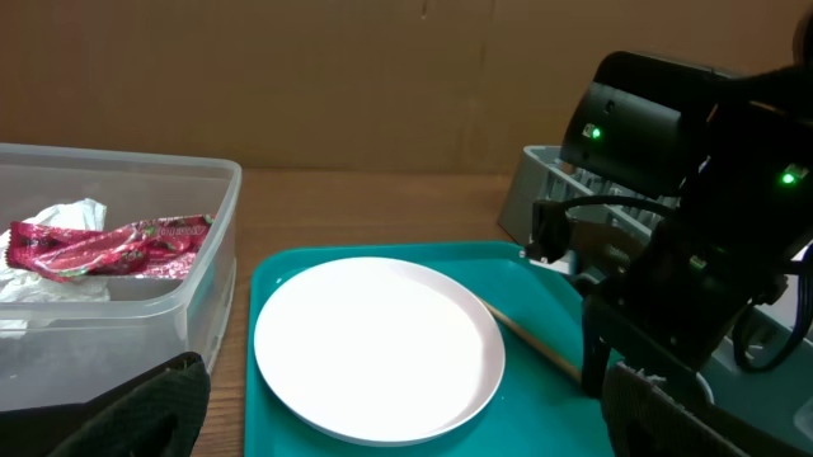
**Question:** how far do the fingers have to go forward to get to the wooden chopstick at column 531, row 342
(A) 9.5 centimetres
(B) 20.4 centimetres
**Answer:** B

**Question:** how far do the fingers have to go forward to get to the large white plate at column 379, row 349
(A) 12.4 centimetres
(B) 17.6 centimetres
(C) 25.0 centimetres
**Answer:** B

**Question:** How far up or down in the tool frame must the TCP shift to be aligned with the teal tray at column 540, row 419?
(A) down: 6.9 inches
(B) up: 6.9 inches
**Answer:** A

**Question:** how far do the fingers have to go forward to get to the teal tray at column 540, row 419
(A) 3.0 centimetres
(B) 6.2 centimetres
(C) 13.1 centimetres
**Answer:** C

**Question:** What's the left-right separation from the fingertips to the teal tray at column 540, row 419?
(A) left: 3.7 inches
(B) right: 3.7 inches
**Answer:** B

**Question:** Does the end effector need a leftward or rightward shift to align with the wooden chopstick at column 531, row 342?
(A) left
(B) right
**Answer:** B

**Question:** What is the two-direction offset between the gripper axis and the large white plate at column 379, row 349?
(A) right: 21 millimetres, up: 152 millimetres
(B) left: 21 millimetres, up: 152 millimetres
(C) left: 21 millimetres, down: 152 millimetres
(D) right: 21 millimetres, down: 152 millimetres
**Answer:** C

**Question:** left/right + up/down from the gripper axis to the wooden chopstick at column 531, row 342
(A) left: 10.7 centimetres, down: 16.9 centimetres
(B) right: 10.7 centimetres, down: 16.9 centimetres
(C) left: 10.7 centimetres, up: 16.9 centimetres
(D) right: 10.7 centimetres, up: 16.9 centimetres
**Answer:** B

